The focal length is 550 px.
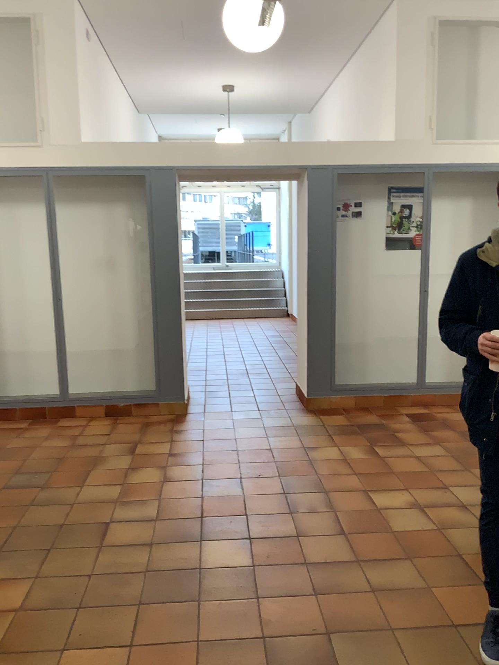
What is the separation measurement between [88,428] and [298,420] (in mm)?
1765

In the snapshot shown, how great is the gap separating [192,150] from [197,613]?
12.0 feet

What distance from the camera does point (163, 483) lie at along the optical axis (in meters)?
3.53

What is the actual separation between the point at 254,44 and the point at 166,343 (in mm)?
2588

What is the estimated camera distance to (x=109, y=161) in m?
4.64

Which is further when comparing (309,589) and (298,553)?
(298,553)

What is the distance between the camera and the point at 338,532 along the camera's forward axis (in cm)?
289

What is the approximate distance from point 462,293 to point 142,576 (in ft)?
6.18

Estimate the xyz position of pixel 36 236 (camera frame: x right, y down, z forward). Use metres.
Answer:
(-1.84, -0.77, 4.79)

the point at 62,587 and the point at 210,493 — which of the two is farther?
the point at 210,493

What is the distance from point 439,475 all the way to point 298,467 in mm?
907

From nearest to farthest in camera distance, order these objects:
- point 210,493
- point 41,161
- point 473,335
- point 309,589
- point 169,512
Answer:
1. point 473,335
2. point 309,589
3. point 169,512
4. point 210,493
5. point 41,161

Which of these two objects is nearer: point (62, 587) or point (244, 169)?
point (62, 587)

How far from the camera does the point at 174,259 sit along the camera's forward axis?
16.0ft

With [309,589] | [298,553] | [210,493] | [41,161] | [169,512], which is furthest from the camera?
[41,161]

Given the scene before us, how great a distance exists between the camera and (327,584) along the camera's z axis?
2449 millimetres

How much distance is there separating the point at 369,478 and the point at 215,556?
1.28 metres

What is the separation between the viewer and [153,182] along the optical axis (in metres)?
4.78

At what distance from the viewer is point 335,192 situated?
4926 millimetres

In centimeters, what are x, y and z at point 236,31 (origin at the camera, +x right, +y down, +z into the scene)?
(-7, -175, 329)

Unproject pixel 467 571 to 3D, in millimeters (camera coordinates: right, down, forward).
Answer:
(1001, 1124, 2520)

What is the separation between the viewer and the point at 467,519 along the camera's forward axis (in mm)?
2992

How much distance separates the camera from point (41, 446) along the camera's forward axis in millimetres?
4172
